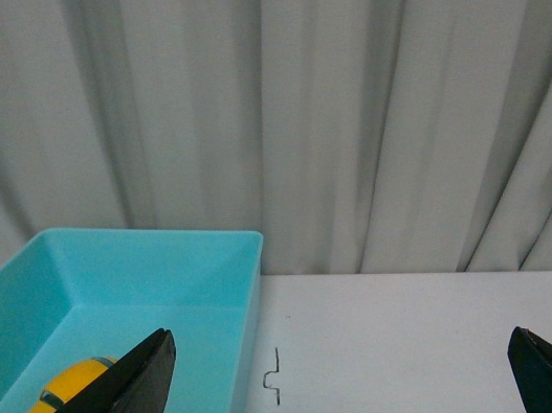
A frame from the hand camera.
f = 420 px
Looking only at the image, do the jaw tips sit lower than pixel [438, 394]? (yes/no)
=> No.
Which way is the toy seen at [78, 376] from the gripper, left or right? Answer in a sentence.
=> In this image, the toy seen at [78, 376] sits on the gripper's left.
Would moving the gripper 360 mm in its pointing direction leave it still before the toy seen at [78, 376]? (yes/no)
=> No.
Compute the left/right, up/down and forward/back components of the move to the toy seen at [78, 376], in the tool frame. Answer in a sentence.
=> In the end effector's own frame, reaching the toy seen at [78, 376] takes a move of 194 mm left, 204 mm down and 171 mm forward.
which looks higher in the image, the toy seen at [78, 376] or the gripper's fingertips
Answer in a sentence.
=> The gripper's fingertips are higher in the image.
